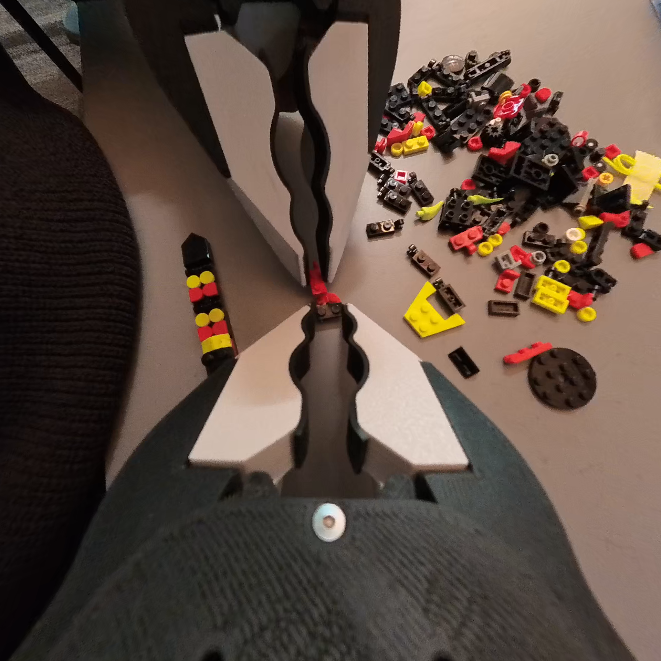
| camera range to the spot at pixel (396, 318) | 6.3in |
| sensor-to-spot at pixel (642, 212) distance | 6.3in |
| depth to the spot at pixel (520, 424) | 5.7in |
